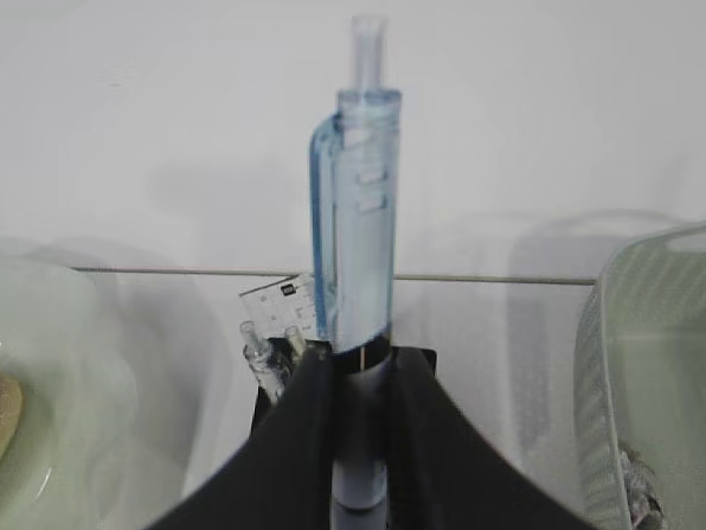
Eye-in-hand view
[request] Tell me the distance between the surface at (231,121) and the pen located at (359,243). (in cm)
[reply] 37
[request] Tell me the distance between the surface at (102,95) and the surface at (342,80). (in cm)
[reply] 19
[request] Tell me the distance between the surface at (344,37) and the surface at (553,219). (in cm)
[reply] 23
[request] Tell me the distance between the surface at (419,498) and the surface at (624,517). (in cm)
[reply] 18
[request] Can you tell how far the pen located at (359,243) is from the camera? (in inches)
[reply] 4
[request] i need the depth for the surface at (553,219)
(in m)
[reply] 0.38
